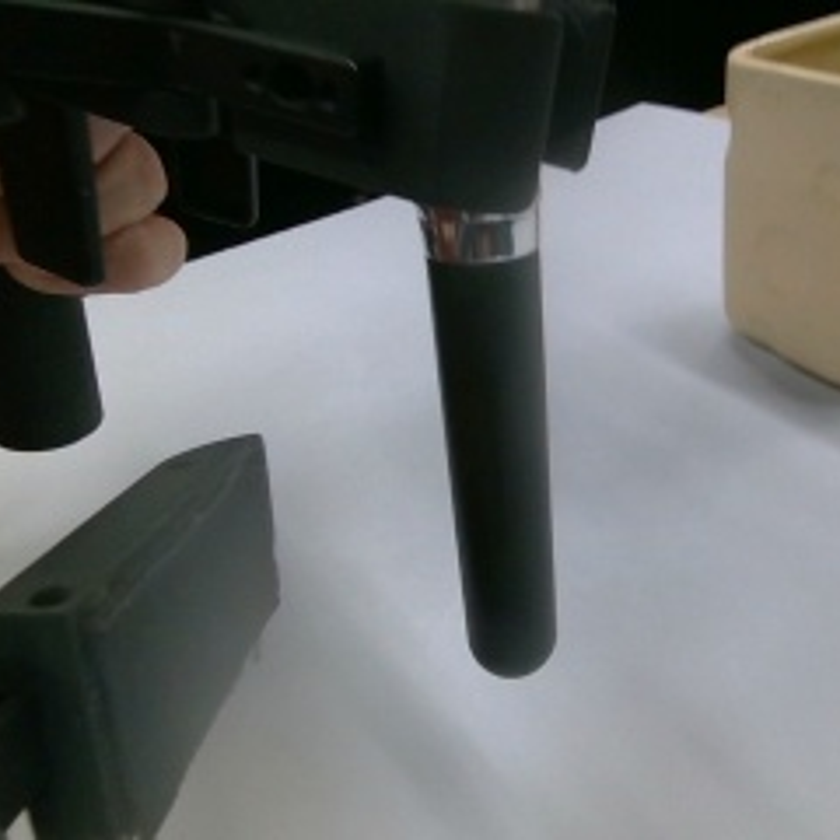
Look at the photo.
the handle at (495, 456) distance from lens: 0.114 meters
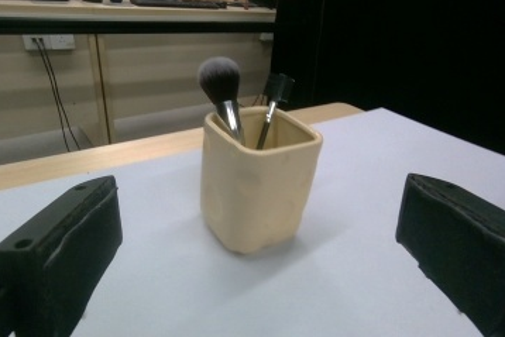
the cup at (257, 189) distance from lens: 0.230 meters
